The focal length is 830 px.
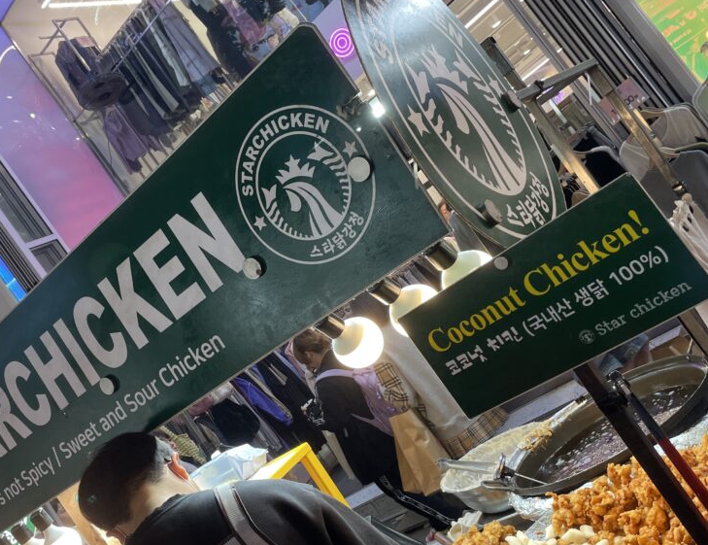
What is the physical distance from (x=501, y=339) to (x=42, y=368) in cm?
139

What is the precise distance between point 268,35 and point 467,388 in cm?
516

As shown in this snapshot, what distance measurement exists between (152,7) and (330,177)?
564 centimetres

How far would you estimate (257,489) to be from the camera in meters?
2.14

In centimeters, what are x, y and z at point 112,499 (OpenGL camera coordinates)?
(-64, -60, -216)

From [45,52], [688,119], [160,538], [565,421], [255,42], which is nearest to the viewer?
[160,538]

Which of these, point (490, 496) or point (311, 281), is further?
point (490, 496)

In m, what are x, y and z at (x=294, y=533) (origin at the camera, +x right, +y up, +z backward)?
(-0.15, -0.66, -2.10)

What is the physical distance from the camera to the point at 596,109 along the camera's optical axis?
5.60m

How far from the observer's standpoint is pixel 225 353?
1.90 meters

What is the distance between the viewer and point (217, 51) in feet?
20.8

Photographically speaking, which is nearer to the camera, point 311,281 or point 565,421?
point 311,281

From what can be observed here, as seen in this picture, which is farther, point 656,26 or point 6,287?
point 6,287

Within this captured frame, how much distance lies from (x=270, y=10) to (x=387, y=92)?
199 inches

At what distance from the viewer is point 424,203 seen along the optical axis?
150 centimetres

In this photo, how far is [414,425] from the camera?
4676mm

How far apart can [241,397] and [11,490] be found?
4331 mm

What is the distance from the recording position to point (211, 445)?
6.93m

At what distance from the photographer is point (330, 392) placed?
4.84 metres

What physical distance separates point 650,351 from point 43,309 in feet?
12.7

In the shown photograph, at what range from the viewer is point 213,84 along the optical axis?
656cm

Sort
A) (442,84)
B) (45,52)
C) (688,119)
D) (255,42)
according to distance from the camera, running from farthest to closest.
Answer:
(45,52)
(255,42)
(688,119)
(442,84)

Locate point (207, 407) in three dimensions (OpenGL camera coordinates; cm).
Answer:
(-121, -111, -676)
